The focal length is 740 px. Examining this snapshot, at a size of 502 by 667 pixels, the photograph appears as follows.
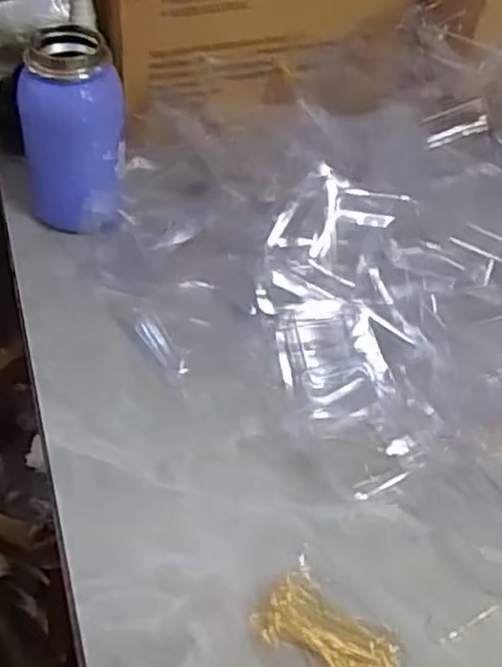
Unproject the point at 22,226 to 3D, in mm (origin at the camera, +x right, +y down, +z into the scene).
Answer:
(-182, -85, 579)

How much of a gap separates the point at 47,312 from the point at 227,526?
209mm

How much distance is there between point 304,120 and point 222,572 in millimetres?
377

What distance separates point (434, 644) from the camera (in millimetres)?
396

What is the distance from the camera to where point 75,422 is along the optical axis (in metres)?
0.46

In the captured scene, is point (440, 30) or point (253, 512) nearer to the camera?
point (253, 512)

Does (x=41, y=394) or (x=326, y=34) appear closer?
(x=41, y=394)

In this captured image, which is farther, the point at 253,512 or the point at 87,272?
the point at 87,272

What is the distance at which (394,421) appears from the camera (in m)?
0.48

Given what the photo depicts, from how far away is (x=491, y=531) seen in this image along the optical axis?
1.472 feet

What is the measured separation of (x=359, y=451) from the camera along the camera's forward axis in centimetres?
46.5

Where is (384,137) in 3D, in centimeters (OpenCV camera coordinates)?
(11.2, -16.5, 62.8)

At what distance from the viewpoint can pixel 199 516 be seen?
1.418 ft

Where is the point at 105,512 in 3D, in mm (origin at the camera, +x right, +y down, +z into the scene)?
(-84, 103, 428)

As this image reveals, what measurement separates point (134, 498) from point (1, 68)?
516 mm

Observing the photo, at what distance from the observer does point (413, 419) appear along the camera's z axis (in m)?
0.48

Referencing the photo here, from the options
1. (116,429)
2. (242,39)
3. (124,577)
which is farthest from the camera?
(242,39)

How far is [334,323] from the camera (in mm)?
518

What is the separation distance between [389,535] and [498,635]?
73mm

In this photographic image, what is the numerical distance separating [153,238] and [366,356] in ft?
0.62

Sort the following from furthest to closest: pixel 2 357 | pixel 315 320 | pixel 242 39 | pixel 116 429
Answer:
pixel 2 357 > pixel 242 39 > pixel 315 320 > pixel 116 429

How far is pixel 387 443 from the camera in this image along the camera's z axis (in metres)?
0.47

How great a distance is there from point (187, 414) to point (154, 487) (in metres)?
0.06
